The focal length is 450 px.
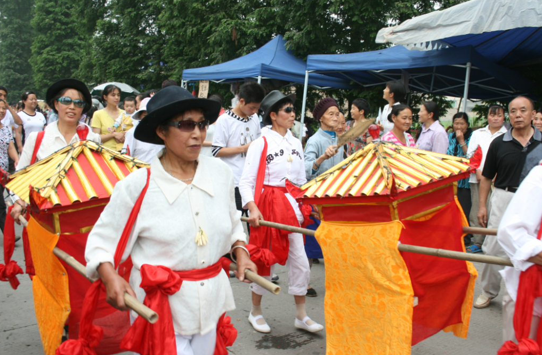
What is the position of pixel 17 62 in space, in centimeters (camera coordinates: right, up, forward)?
(-2460, 1113, 4363)

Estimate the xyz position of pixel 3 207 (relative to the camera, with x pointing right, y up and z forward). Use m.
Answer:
(-3.65, -0.40, 6.13)

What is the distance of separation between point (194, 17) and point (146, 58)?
5.70 m

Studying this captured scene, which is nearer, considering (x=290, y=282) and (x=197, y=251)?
(x=197, y=251)

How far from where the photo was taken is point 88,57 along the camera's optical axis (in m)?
25.8

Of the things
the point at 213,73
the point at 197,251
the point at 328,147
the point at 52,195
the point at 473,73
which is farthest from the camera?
the point at 213,73

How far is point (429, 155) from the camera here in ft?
9.57

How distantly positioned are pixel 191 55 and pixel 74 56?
2213cm

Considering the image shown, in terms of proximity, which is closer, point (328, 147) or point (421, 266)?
point (421, 266)

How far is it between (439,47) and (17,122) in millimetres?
7756

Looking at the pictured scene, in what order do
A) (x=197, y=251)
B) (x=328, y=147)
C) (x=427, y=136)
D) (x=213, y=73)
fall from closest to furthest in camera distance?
(x=197, y=251), (x=328, y=147), (x=427, y=136), (x=213, y=73)

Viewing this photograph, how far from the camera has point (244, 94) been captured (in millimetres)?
4519

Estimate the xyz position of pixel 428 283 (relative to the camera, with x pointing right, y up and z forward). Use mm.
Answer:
(996, -671, 2870)

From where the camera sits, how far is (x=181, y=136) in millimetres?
2040

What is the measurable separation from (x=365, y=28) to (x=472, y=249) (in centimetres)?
748

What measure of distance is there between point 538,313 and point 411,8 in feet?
33.8

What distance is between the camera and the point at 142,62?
20893mm

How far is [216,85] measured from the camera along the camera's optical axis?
54.3ft

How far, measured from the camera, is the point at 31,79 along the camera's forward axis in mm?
44700

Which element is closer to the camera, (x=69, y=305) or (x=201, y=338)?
(x=201, y=338)

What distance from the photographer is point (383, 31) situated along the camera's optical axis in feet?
24.0

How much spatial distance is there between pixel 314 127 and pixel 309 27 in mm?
3364

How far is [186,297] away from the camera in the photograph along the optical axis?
1.98 m
